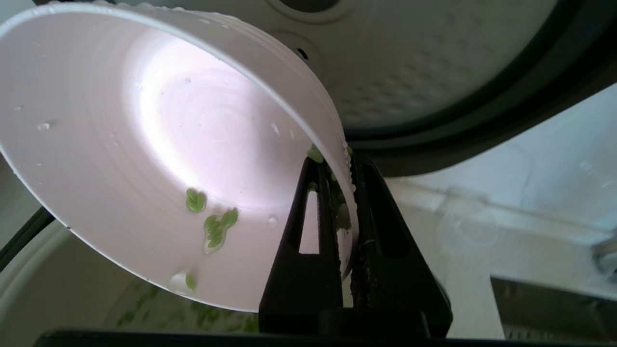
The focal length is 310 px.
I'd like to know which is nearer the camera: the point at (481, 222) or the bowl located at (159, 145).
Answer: The bowl located at (159, 145)
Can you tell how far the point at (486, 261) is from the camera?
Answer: 0.515 metres
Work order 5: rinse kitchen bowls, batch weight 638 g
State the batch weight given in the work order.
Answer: 638 g
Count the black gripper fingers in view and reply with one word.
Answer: Two
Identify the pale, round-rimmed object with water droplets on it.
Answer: It is a pale pink or white plastic bowl.
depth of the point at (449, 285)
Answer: 0.471 metres
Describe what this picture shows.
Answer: A black two-fingered gripper holds a tilted, wet, pale bowl with bits of green leaf stuck inside, above another container holding more green bits.
